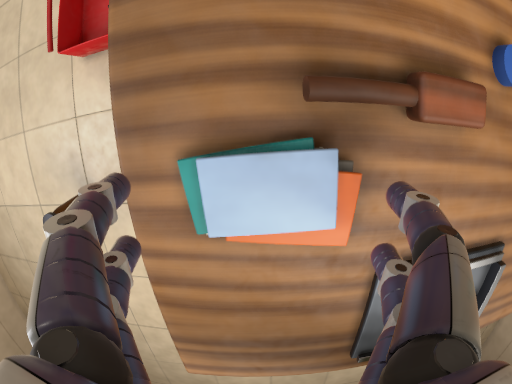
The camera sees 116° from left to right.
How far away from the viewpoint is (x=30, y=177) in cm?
107.7

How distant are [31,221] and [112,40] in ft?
5.48

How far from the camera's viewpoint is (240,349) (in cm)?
34.7

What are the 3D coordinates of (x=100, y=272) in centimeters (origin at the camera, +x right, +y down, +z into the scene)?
(-6.0, 3.1, 8.1)

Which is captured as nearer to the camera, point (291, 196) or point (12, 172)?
point (291, 196)

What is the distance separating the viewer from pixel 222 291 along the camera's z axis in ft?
0.99

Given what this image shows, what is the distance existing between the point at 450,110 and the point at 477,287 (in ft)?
1.07

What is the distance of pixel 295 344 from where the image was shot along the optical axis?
341mm

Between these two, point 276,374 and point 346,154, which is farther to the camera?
point 276,374

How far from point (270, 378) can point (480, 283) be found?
189.8 centimetres

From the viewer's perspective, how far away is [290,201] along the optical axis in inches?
9.30

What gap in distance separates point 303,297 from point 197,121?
0.805 feet

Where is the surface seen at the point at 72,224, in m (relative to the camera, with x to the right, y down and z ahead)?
(-0.086, 0.015, 0.097)

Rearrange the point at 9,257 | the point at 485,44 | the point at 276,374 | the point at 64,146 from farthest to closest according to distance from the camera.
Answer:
the point at 9,257 > the point at 64,146 > the point at 276,374 > the point at 485,44

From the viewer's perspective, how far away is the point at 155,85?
0.22 m

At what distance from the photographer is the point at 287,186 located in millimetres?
231

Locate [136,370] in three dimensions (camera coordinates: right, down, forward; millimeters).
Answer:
(-57, 85, 91)

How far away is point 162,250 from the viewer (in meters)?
0.28

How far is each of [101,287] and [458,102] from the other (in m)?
0.30

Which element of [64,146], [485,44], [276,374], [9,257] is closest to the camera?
[485,44]

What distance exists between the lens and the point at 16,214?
1.17 meters

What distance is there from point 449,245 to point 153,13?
29.0 cm

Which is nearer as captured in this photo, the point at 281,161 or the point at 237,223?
the point at 281,161
